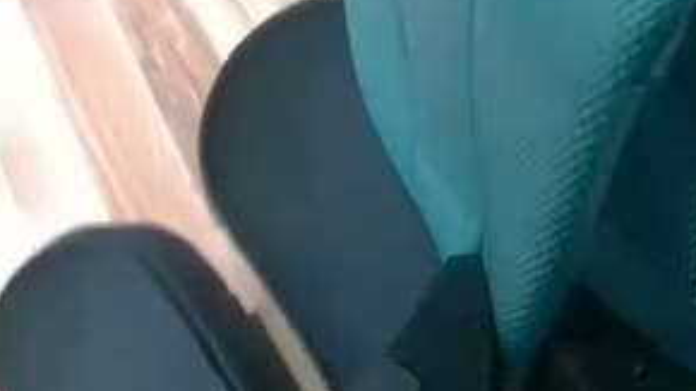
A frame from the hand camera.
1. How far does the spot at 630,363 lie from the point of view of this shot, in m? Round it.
0.07 m
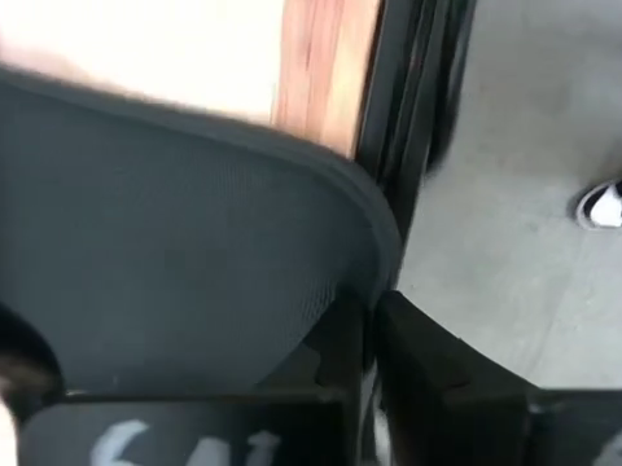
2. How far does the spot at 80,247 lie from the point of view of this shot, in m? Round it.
0.13 m
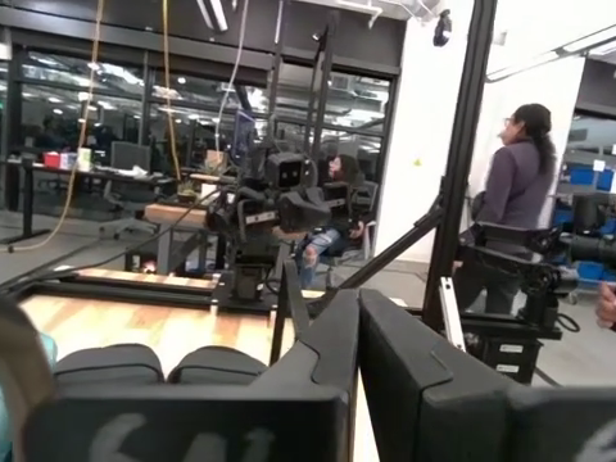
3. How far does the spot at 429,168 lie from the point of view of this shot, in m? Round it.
4.49 m
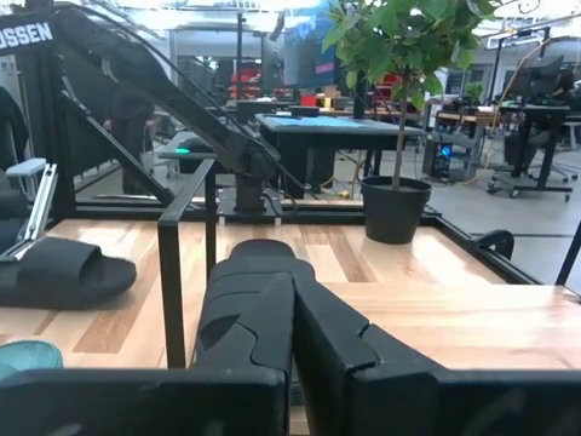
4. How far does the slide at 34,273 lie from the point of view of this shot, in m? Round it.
0.43 m
